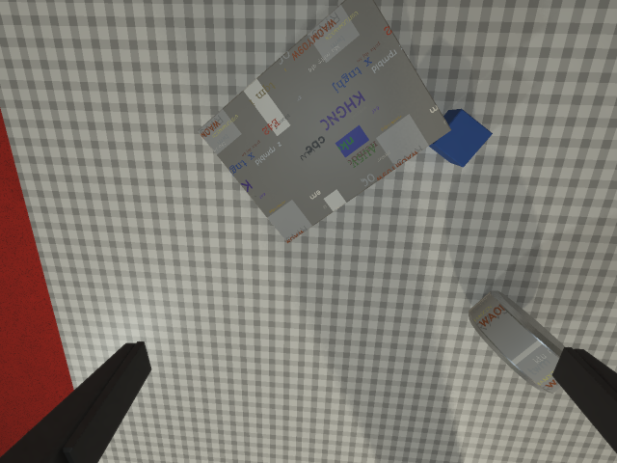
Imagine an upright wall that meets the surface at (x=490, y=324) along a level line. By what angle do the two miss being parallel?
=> about 17 degrees
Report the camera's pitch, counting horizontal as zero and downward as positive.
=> about 71 degrees
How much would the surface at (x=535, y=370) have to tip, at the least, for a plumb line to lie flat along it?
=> about 77 degrees
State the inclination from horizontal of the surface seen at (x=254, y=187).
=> about 0 degrees
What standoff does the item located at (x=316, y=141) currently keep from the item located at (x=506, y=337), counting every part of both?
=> about 15 centimeters
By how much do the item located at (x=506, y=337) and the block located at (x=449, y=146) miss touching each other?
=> about 12 centimeters
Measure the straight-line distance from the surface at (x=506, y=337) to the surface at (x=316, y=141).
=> about 21 centimeters
